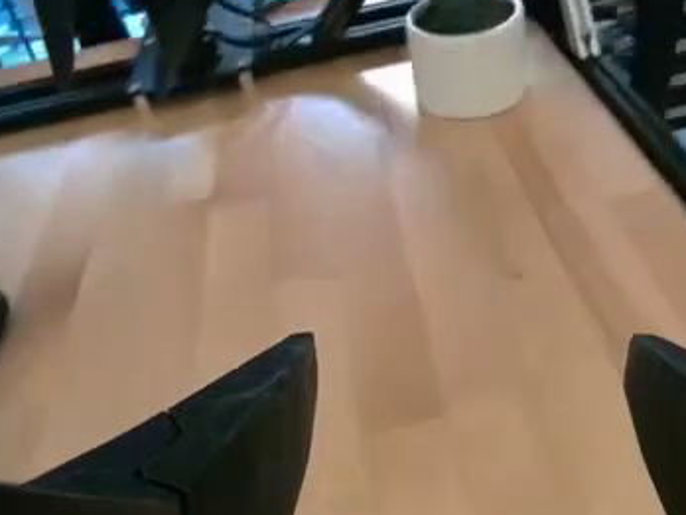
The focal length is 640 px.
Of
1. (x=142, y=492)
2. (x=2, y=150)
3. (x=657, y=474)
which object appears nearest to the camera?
(x=142, y=492)

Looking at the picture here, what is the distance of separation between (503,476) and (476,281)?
5.18 inches

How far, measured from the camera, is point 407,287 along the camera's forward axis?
0.41 metres

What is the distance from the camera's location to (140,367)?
40.7 cm

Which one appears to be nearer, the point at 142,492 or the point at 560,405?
the point at 142,492

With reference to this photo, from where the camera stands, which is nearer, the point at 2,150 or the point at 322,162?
the point at 322,162

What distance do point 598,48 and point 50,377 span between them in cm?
51.2

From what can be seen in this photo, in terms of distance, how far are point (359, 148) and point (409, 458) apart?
0.28 metres

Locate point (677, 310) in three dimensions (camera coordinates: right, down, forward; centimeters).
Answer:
(19.2, 3.1, 34.9)

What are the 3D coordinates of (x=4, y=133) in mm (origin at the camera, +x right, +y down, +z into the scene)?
(-340, -126, 676)

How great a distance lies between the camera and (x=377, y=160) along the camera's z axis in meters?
0.52

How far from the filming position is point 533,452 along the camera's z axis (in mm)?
308

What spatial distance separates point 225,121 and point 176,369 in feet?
0.94

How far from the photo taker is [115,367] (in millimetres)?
411

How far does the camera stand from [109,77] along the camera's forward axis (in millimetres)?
694

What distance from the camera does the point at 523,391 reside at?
1.097ft

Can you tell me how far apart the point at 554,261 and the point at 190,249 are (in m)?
0.26

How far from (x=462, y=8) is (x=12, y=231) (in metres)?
0.41

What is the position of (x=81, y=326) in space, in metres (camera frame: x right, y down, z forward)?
(-0.174, 0.046, 0.446)

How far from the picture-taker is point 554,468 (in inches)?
11.81

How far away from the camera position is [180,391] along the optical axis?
38.7 cm

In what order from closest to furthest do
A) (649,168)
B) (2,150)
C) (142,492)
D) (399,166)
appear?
(142,492) → (649,168) → (399,166) → (2,150)

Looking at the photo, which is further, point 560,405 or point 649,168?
point 649,168
